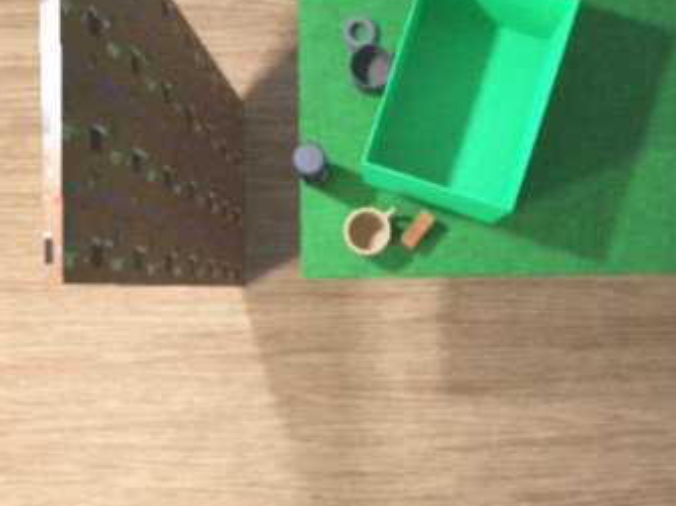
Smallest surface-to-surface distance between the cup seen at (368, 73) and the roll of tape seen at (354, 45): 11 mm
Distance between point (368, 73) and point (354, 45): 52 mm
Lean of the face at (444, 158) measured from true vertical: 90 deg
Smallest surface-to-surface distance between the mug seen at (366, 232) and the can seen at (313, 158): 75 mm
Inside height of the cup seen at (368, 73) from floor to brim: 49 mm
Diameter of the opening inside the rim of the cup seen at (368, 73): 70 mm
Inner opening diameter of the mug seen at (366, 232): 66 mm
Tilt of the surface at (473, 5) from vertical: 0 deg
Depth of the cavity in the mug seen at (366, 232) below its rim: 64 mm
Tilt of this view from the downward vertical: 4 deg
